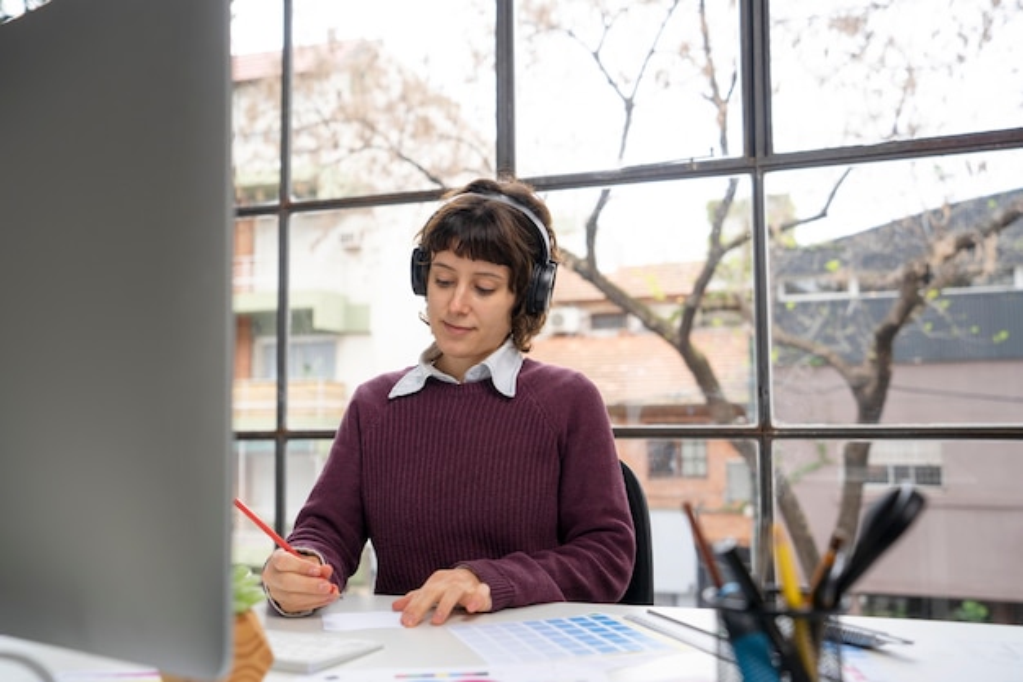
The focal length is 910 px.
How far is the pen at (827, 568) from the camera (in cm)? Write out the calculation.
Edge pixels: (837, 529), (814, 608)
Real size across the line of sight ≈ 5.4 cm
Size in pixels = √((837 − 814)² + (608 − 529)²) = 82 px
Distance from the camera = focal length × real size / size in pixels = 910 × 5.4 / 82 = 59.9 cm
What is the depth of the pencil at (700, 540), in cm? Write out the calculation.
Edge pixels: (687, 501), (719, 589)
Real size across the line of sight ≈ 6.9 cm
Size in pixels = √((719 − 687)² + (589 − 501)²) = 94 px
Distance from the camera = focal length × real size / size in pixels = 910 × 6.9 / 94 = 66.8 cm
